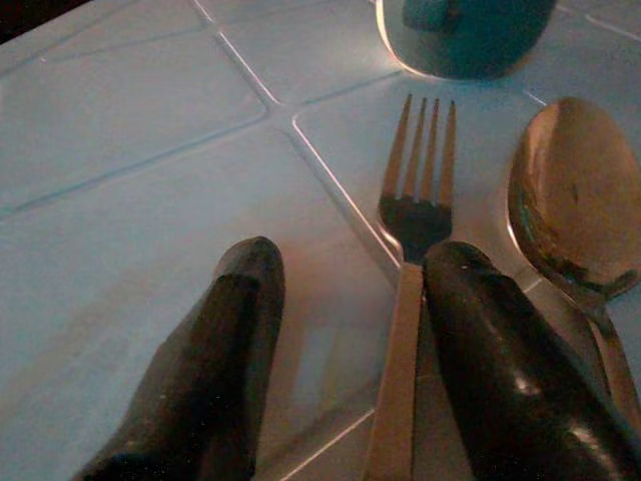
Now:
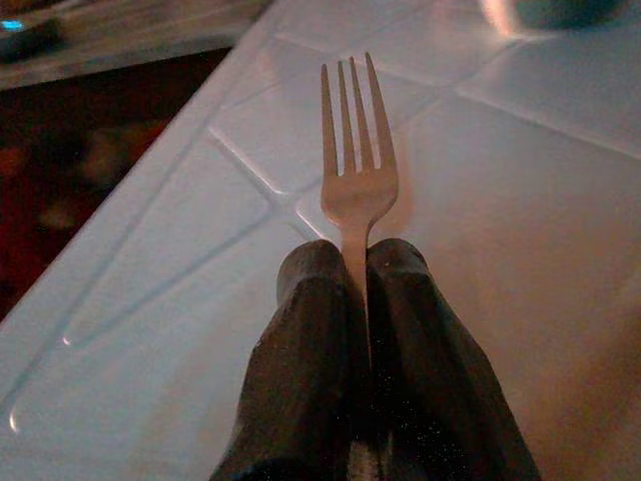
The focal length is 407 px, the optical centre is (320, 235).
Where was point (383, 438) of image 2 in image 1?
on the gripper
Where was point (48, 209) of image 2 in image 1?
out of view
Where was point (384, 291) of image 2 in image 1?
on the gripper
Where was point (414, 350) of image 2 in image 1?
on the gripper
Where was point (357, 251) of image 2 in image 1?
moved
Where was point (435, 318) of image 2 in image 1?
on the gripper
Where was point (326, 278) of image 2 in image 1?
on the gripper
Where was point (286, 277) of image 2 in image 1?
on the gripper
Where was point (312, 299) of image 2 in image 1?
on the gripper
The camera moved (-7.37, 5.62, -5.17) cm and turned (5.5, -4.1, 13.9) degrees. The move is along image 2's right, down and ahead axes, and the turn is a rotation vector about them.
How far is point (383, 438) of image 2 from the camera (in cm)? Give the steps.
Same point in image 1: it moves with the camera, so can't triangulate
Estimated depth: about 6.7 cm
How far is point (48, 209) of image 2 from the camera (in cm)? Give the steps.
Same point in image 1: out of view, so can't triangulate
Estimated depth: about 93.9 cm
